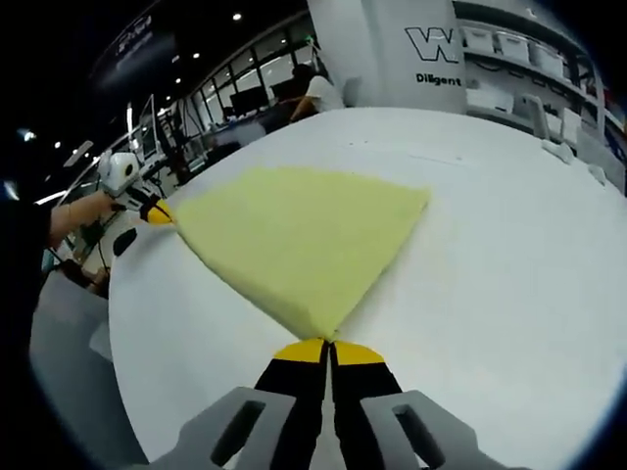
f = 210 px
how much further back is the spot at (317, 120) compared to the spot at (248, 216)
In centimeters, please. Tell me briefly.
By about 48.0 cm.
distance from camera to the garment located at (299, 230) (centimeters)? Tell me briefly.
That's 21.4 cm.
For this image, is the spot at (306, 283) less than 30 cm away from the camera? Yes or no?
Yes
